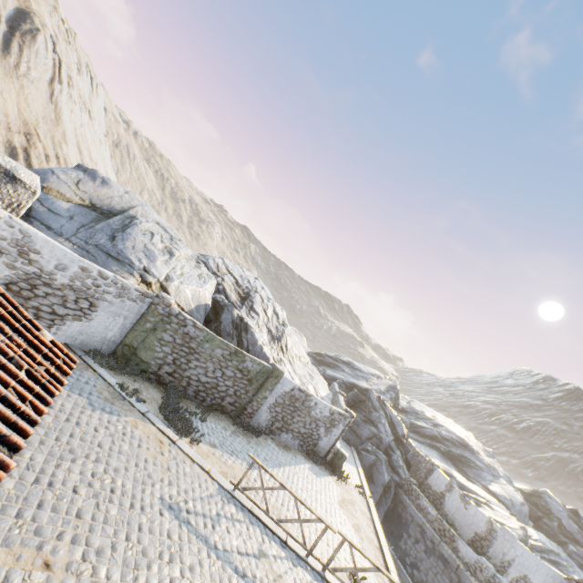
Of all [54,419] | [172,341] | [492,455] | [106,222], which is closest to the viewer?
[54,419]

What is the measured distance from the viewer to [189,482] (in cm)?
846

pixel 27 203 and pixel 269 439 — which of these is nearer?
pixel 27 203

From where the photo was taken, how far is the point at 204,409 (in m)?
12.5

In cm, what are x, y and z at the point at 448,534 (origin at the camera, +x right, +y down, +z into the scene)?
(985, 1521, 1827)

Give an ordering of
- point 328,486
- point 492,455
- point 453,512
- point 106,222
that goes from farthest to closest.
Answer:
point 492,455 > point 453,512 > point 328,486 > point 106,222

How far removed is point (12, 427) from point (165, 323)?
31.0ft

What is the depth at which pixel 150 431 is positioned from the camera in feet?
30.5

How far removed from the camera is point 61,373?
156 inches

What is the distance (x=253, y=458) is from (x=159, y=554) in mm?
3632

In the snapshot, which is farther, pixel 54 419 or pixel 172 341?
pixel 172 341

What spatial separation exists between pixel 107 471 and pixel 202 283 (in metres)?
10.2

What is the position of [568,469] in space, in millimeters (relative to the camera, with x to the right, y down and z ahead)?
(74579, 47882, 78375)

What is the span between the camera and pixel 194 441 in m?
10.2

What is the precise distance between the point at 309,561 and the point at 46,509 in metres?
7.28

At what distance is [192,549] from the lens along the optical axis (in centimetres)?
665

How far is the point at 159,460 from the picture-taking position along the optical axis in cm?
844

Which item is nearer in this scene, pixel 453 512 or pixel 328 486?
pixel 328 486

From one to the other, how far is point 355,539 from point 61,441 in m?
11.3

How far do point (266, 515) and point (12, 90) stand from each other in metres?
35.2

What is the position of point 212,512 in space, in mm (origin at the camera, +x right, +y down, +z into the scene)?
(-2169, 6080, 8023)

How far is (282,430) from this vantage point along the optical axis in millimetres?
15266

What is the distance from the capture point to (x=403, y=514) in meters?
20.9
